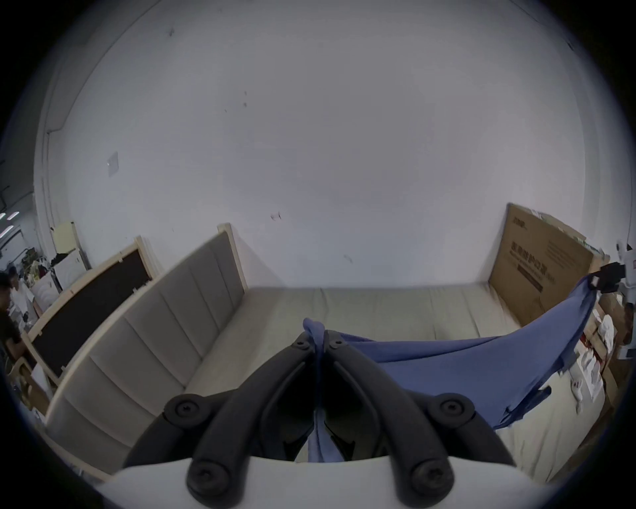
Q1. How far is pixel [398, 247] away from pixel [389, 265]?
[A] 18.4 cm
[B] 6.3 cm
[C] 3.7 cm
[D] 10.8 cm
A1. [D] 10.8 cm

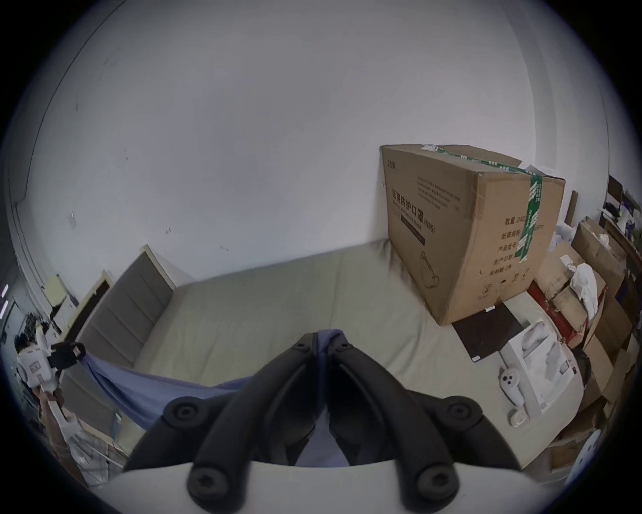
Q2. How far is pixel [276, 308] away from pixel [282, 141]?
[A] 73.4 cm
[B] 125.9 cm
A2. [A] 73.4 cm

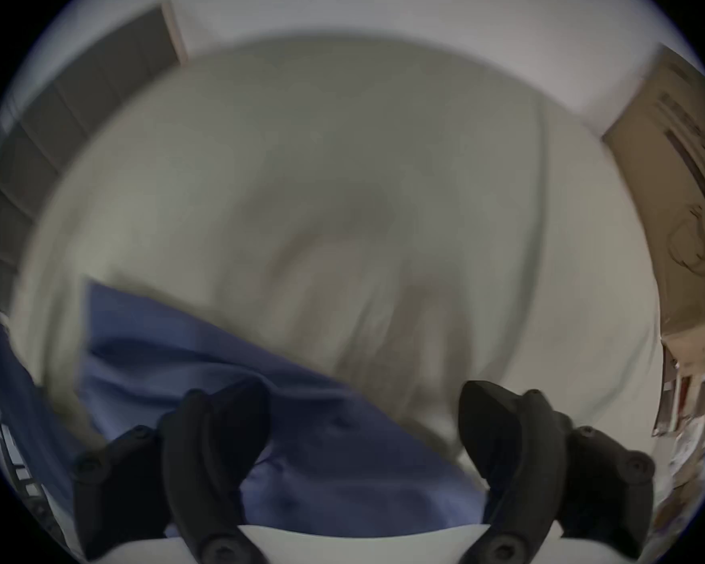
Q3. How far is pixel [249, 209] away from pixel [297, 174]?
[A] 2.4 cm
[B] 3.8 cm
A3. [B] 3.8 cm

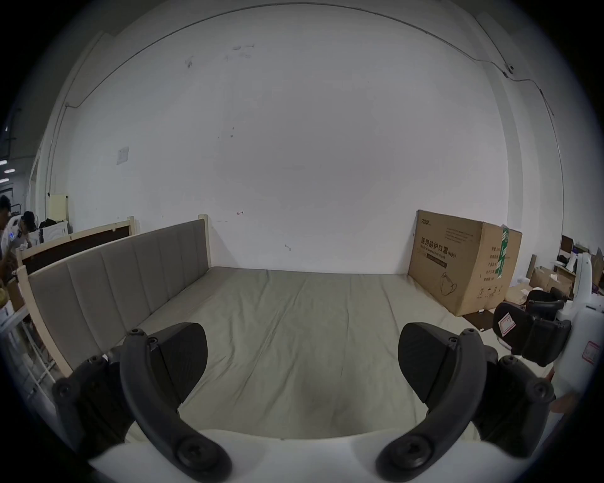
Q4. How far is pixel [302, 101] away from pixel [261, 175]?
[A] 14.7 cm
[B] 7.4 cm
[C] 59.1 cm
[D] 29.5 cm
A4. [C] 59.1 cm

